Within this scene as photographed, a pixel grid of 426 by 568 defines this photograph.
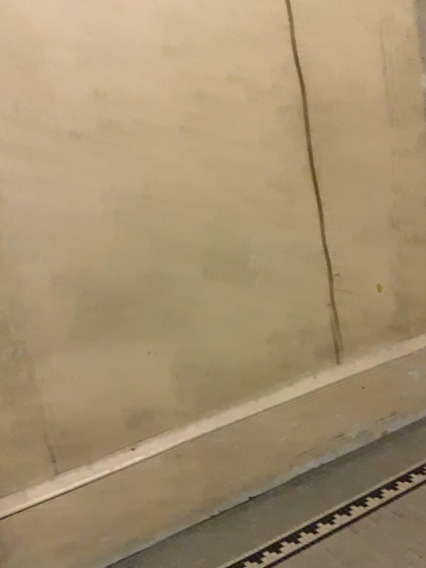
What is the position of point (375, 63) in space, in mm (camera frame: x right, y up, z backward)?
(707, 956, -2291)

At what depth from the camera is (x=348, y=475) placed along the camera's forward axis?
224 cm

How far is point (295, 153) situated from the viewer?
2.18 m

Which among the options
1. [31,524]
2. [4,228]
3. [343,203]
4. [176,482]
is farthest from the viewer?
[343,203]

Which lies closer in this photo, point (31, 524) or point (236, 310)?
point (31, 524)

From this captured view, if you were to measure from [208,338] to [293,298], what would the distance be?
0.43m

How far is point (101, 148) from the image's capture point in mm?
1828

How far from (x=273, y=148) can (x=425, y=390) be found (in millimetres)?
1435

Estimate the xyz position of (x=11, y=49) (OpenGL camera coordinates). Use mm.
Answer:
(-627, 733, -1658)

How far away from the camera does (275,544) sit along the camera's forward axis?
192 centimetres

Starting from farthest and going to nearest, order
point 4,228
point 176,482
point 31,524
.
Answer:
1. point 176,482
2. point 31,524
3. point 4,228

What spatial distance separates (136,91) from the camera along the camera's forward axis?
1852mm

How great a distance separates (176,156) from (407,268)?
1.30 metres

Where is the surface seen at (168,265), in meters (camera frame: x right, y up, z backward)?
(-0.17, 0.07, -2.00)

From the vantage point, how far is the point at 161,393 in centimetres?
207

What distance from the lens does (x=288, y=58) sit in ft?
6.89

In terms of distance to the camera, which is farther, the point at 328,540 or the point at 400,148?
the point at 400,148

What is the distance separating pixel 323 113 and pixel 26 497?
186cm

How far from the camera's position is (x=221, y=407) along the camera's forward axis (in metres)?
2.20

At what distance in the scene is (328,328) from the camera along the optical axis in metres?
2.39

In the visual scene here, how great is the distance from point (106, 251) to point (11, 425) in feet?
2.22

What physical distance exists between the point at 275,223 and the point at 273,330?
455mm

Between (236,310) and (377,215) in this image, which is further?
(377,215)
